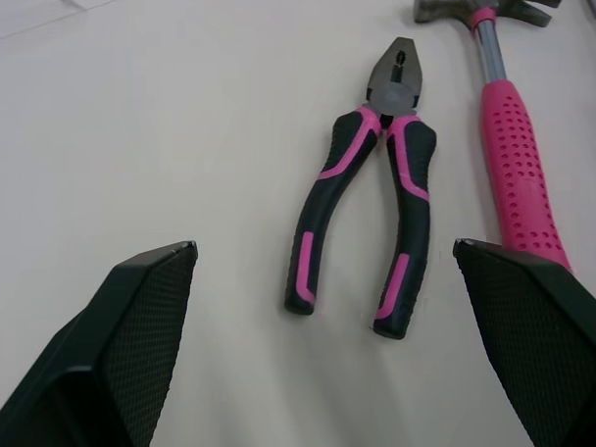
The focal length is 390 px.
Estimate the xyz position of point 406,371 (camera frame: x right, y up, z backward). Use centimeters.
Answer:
(4.0, -5.5, -14.4)

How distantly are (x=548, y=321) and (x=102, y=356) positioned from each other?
0.236 ft

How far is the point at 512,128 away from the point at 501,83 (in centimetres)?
2.9

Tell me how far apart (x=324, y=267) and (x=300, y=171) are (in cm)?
5.2

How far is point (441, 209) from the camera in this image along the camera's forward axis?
0.176 meters

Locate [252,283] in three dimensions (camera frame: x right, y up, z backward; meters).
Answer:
(-0.020, -0.026, -0.166)

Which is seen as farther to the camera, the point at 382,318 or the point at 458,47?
the point at 458,47

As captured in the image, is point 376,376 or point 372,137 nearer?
point 376,376

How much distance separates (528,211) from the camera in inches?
6.10

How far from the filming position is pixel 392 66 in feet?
0.637

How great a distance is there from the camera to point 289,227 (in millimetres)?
178

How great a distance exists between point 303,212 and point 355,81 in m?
0.096

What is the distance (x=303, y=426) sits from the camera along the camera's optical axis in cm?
13.9

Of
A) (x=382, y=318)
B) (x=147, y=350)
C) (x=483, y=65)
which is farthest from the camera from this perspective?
(x=483, y=65)

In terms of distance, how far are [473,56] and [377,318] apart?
166 millimetres

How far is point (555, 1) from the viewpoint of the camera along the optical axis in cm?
21.3

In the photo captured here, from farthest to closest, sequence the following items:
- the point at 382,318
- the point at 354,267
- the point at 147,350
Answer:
1. the point at 354,267
2. the point at 382,318
3. the point at 147,350

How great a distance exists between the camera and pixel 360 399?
142mm

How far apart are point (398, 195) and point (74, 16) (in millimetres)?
257

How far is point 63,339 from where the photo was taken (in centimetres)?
6.0

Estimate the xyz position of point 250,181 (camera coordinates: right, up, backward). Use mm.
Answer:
(-24, 20, -189)

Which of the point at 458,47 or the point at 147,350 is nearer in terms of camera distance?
the point at 147,350

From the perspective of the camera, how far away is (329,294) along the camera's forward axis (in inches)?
6.33
